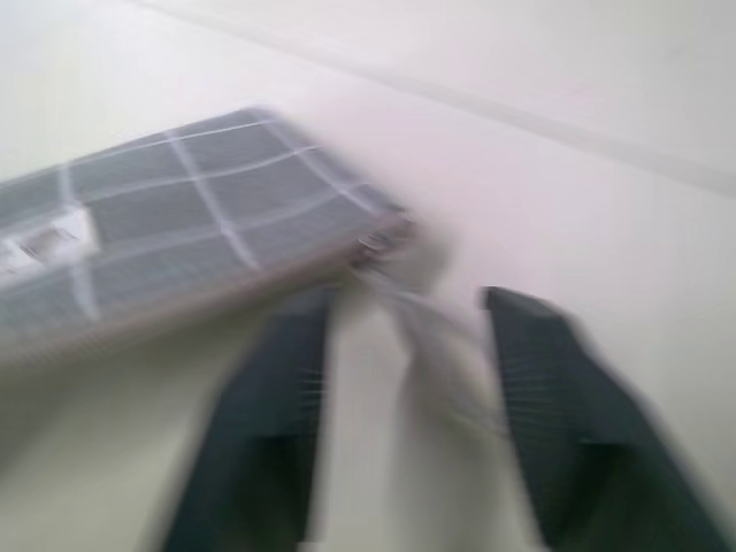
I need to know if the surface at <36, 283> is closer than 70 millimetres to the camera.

no

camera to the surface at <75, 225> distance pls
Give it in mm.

~137 millimetres

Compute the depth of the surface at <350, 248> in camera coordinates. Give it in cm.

~13 centimetres

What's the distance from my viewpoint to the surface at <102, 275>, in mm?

~119 millimetres

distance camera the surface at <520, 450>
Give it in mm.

~73 millimetres

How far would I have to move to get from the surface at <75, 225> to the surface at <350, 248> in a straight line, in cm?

~8 centimetres

